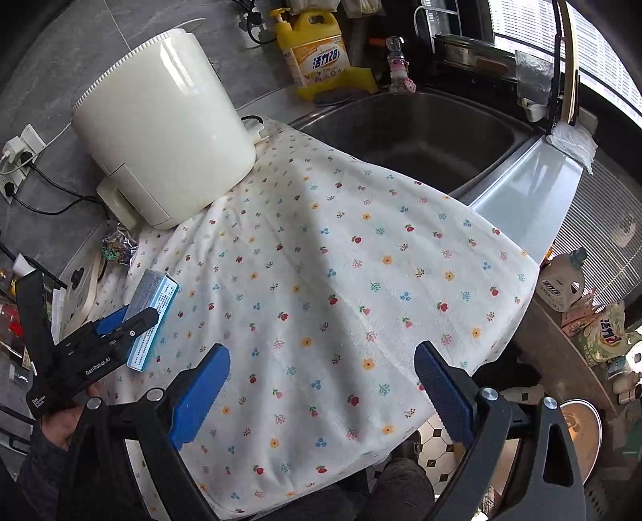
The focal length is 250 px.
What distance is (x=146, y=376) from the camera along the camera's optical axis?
20.0 centimetres

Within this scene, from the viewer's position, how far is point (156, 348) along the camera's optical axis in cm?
21.5

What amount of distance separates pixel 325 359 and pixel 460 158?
1.547 ft

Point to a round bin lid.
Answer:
(578, 429)

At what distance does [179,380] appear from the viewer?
0.257 ft

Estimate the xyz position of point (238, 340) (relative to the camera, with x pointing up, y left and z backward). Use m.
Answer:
(-0.055, 0.069, -0.194)

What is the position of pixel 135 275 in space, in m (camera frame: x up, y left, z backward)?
(-0.001, 0.273, -0.288)

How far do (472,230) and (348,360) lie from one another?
0.145 metres

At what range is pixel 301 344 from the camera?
178 millimetres

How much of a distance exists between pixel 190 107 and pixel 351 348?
0.986 feet

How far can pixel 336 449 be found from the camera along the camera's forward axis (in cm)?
13.1

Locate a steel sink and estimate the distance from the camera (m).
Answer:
(405, 132), 0.453 m

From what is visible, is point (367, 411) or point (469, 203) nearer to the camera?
point (367, 411)

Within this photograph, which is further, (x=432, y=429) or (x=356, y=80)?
(x=432, y=429)

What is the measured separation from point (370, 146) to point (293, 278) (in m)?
0.415

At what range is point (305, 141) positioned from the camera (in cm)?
30.4

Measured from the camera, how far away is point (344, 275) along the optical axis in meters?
0.185

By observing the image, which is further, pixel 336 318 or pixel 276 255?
pixel 276 255

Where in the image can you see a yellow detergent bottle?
(316, 52)

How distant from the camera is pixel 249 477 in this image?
5.04 inches
